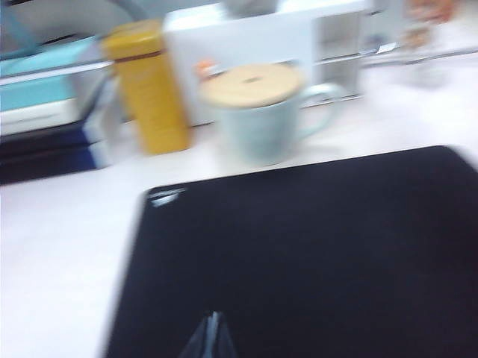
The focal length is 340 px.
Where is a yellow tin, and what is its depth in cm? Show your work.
Location: (146, 85)
Endpoints: (128, 24), (164, 152)
Span in the image = √((164 − 128)² + (152 − 24)²) = 133 px
Real span ≈ 14.2 cm
Distance = focal length × real span / span in the image = 340 × 14.2 / 133 = 36.3 cm
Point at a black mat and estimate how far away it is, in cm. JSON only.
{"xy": [314, 253], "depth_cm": 25.0}
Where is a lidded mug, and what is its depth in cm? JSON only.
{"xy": [258, 112], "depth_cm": 30.1}
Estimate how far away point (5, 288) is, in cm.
27.5
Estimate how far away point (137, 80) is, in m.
0.34
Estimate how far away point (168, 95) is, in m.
0.36
